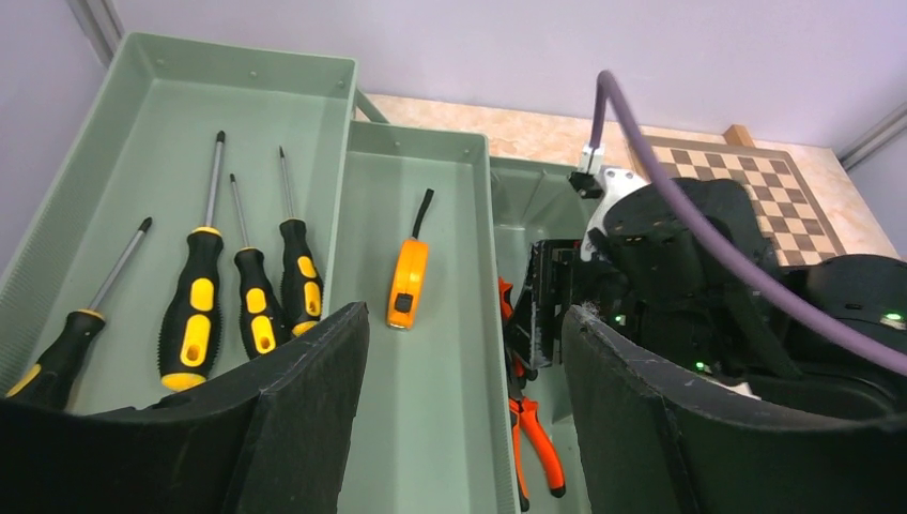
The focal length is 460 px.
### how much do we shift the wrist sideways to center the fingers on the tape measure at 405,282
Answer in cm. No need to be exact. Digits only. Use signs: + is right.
-4

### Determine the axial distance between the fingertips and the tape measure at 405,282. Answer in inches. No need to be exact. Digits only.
5

